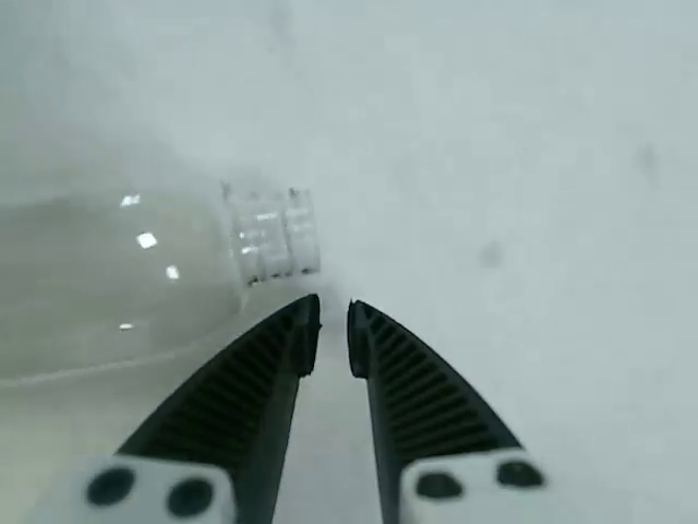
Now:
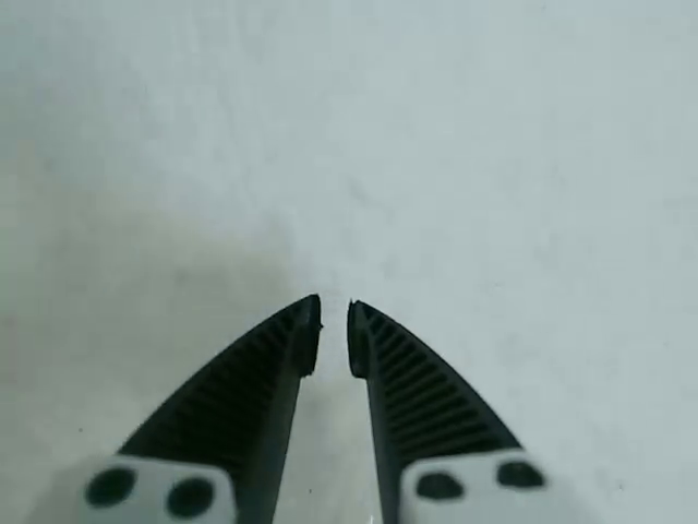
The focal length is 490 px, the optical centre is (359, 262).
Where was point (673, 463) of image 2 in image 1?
out of view
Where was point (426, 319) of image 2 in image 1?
out of view
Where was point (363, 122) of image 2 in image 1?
out of view
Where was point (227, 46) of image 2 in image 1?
out of view
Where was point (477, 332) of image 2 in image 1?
out of view
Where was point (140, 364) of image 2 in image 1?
out of view
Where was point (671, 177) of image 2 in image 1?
out of view
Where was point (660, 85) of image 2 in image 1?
out of view
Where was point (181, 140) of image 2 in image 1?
out of view
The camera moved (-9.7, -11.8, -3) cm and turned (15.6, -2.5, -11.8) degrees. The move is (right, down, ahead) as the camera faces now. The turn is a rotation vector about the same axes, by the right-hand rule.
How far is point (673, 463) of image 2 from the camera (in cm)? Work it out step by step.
Match in image 1: out of view, so can't triangulate
Depth by eye ≈ 16.9 cm
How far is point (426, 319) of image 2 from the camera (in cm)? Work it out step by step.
Match in image 1: out of view, so can't triangulate
Depth by eye ≈ 16.9 cm
